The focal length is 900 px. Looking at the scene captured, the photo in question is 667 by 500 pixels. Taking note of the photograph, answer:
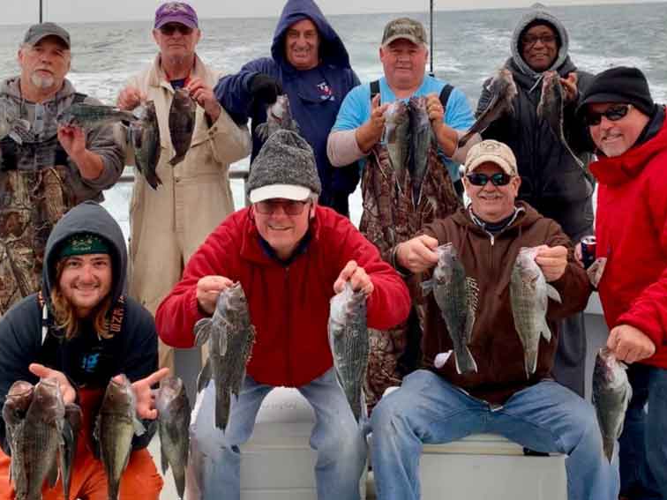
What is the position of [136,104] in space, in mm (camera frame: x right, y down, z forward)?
(-921, -680, 4213)

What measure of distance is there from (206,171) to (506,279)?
1.74m

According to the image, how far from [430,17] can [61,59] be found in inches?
109

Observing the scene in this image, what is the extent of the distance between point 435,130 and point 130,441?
75.3 inches

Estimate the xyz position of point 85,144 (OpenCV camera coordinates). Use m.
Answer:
(-1.13, -0.48, 4.12)

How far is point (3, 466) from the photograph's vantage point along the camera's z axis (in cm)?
336

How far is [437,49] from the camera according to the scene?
17129 mm

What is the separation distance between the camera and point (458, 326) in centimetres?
315

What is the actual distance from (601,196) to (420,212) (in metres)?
0.92

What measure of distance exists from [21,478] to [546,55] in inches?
110

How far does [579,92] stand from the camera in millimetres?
3986

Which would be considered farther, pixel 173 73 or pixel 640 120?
pixel 173 73

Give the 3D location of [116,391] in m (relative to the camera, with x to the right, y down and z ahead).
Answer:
(-0.70, 0.46, 2.92)

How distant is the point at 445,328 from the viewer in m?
3.58

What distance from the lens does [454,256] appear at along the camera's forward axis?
10.2 ft

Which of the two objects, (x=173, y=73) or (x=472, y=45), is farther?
(x=472, y=45)

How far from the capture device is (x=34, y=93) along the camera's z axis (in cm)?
424

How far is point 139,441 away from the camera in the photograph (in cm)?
333

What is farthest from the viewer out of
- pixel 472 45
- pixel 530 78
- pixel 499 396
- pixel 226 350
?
pixel 472 45

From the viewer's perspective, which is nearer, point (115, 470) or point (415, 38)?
point (115, 470)

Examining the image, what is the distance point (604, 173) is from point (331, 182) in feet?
4.75

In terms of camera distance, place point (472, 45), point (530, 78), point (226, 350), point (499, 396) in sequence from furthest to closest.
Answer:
1. point (472, 45)
2. point (530, 78)
3. point (499, 396)
4. point (226, 350)

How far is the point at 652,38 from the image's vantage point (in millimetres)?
19101
